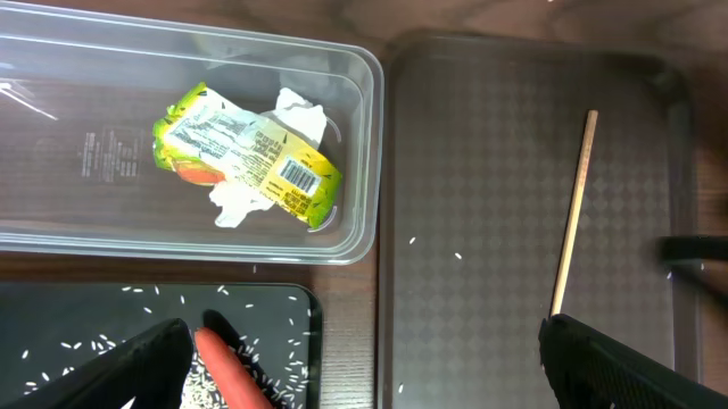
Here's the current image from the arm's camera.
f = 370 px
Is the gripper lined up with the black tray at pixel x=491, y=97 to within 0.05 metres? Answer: no
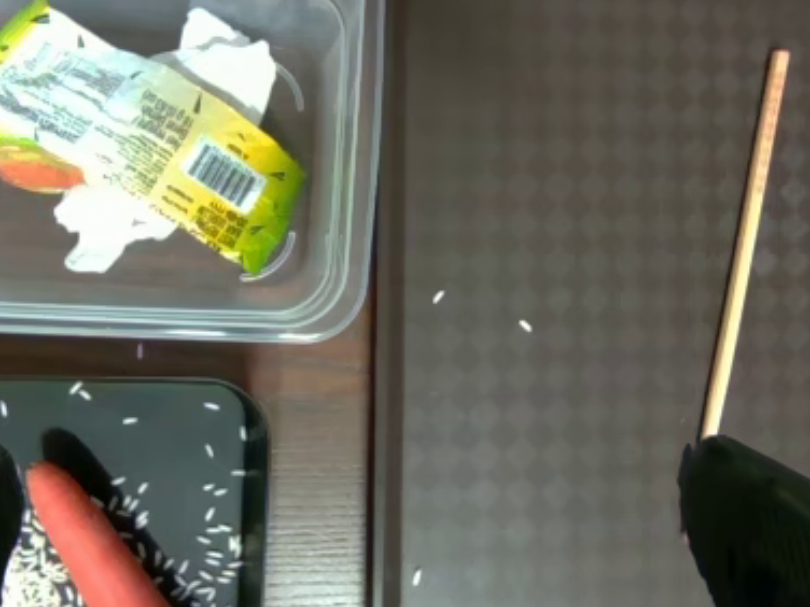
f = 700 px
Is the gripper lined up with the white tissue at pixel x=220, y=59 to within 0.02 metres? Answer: no
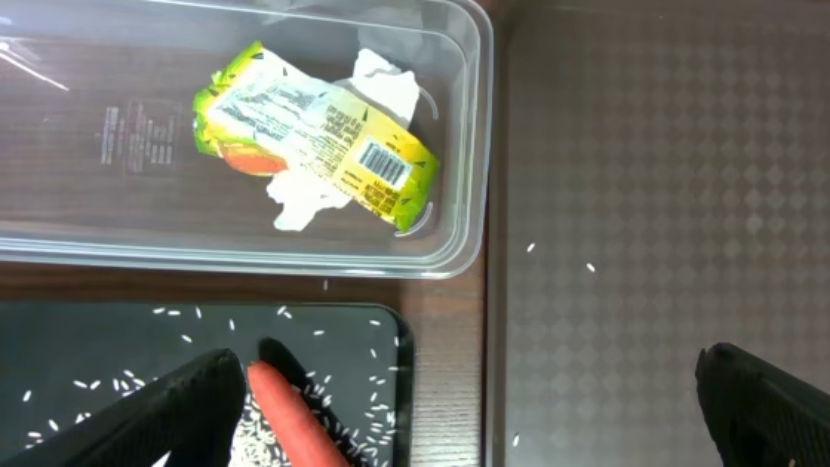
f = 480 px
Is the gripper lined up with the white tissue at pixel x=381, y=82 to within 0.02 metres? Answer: no
